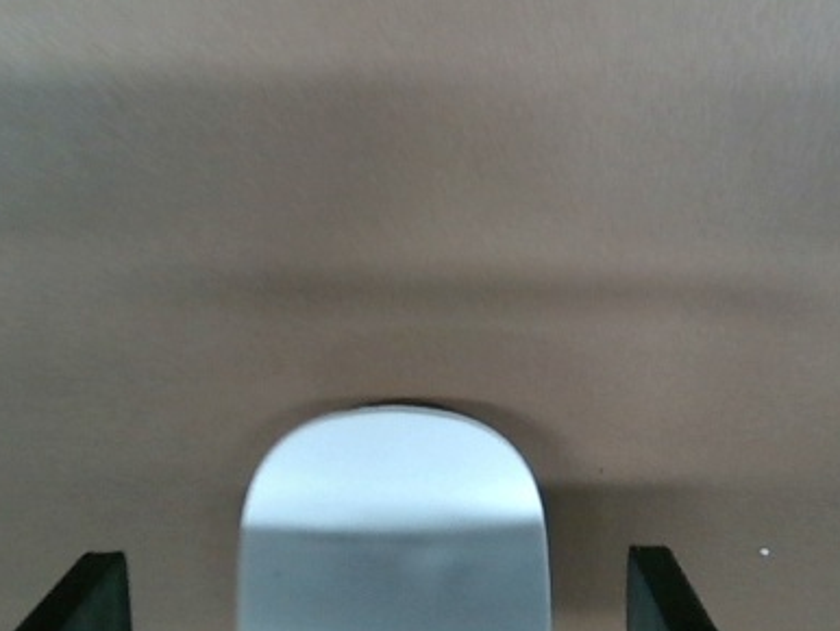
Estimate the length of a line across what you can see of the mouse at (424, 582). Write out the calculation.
Physical size ≈ 5.9 cm
Endpoints: (238, 582), (549, 582)
Size in pixels = 549 - 238 = 311 px
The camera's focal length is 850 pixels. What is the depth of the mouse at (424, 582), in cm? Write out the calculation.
Depth = focal length · physical size / size in pixels = 850 · 5.9 / 311 = 16.1 cm
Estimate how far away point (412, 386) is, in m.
0.164
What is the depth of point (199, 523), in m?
0.172
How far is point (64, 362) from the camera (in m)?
0.165
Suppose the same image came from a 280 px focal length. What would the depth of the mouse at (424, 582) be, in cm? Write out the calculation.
Depth = focal length · physical size / size in pixels = 280 · 5.9 / 311 = 5.3 cm
